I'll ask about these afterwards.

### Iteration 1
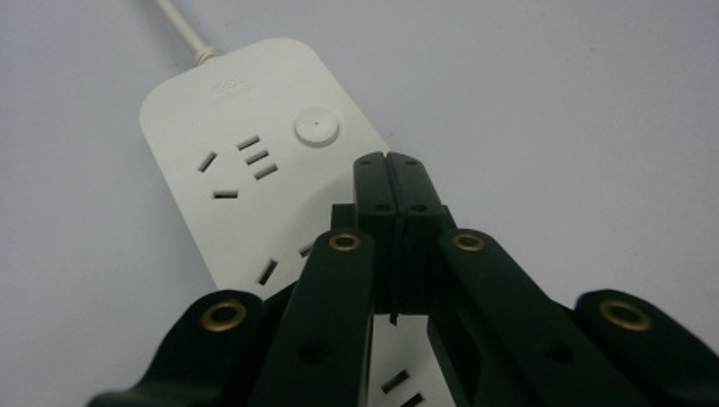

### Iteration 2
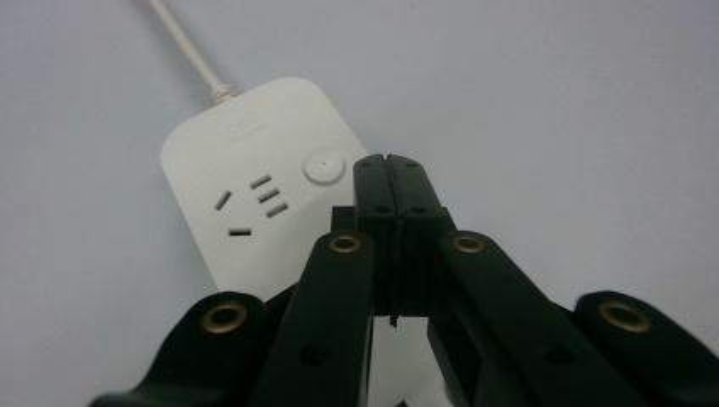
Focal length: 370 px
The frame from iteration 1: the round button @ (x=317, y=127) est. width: 14 millimeters.
